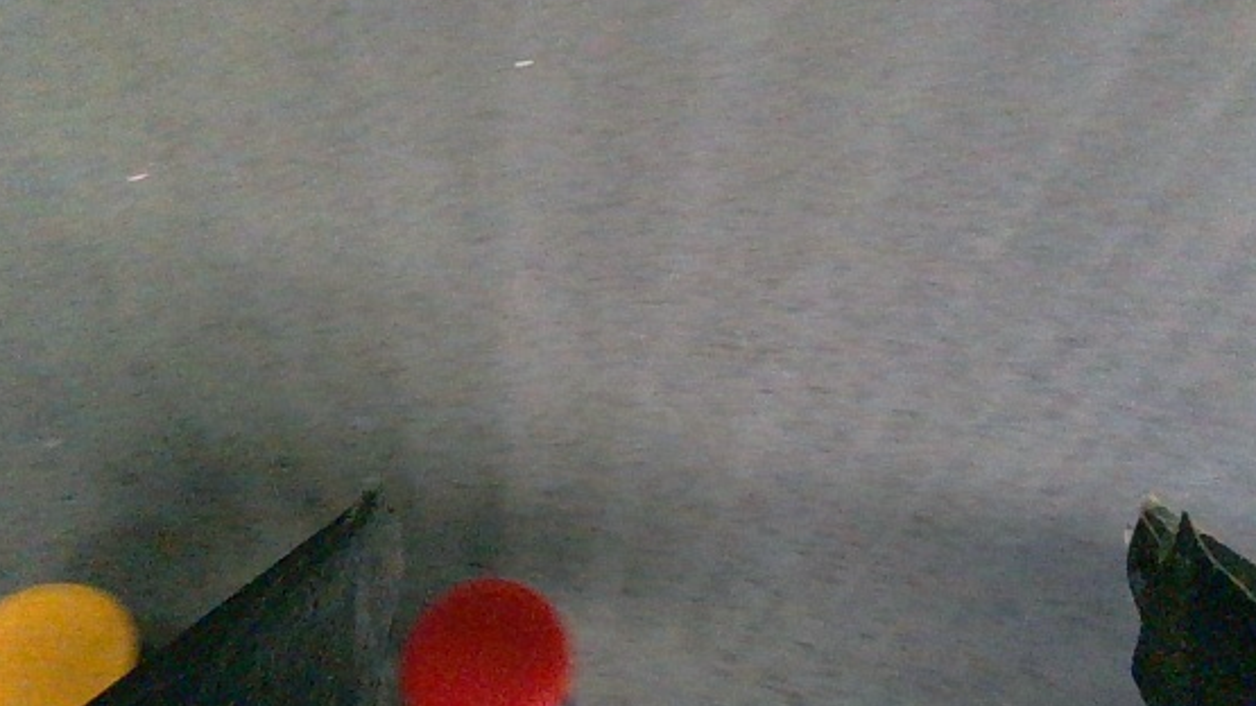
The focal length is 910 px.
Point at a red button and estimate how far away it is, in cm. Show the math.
Pixel: (483, 664)
Opposite edges: (399, 668), (573, 668)
Size in pixels = 573 - 399 = 174 px
Physical size: about 3.7 cm
Distance from the camera = focal length * physical size / size in pixels = 910 * 3.7 / 174 = 19.4 cm
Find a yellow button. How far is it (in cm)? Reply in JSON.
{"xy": [39, 664], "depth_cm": 18.6}
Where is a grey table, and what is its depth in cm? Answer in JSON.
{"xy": [747, 238], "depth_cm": 38.3}
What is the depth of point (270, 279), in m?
0.337
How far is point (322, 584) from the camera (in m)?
0.081
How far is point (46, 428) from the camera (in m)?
0.290
